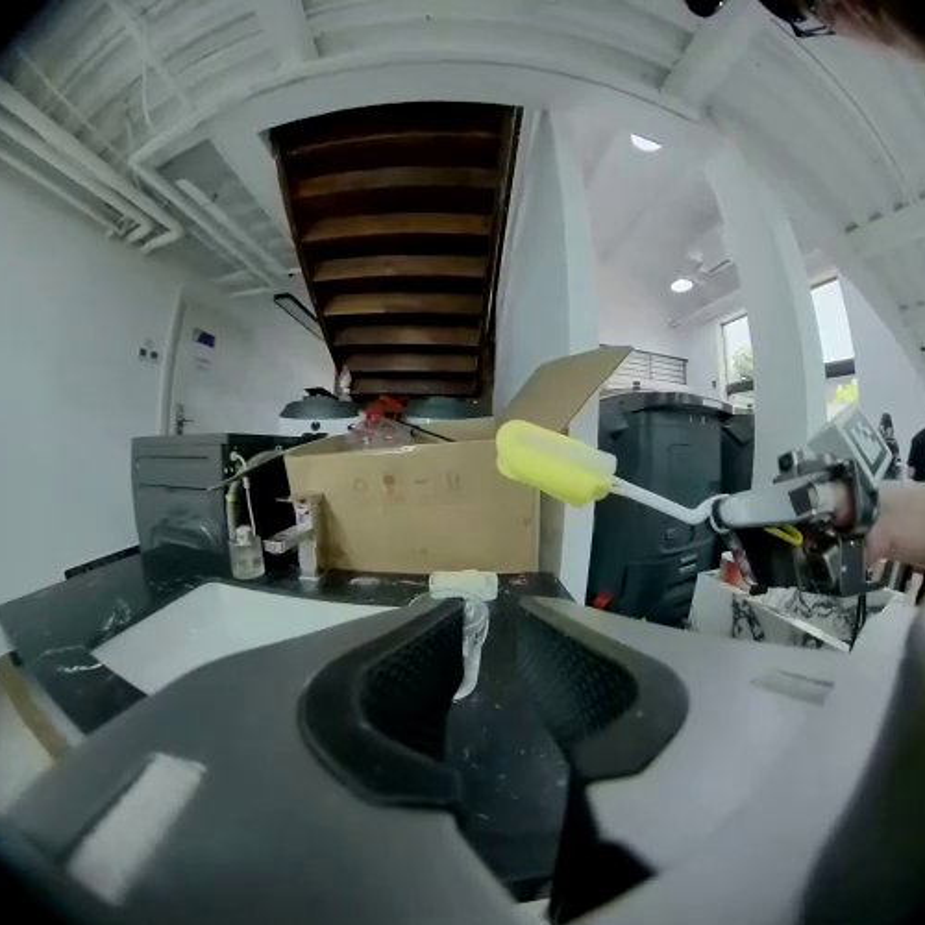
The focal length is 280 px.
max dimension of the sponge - 3 inches
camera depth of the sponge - 7 inches
